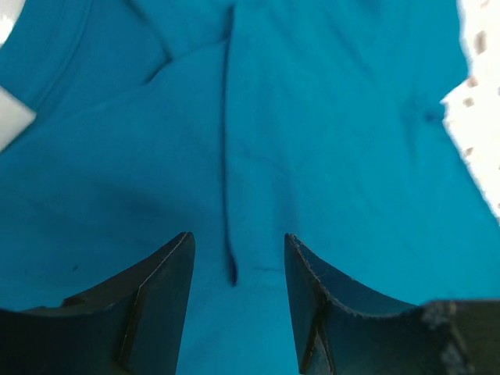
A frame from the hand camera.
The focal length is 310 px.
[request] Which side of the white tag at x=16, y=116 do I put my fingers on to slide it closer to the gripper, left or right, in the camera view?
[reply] Left.
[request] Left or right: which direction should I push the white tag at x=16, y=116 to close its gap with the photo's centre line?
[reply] Right.
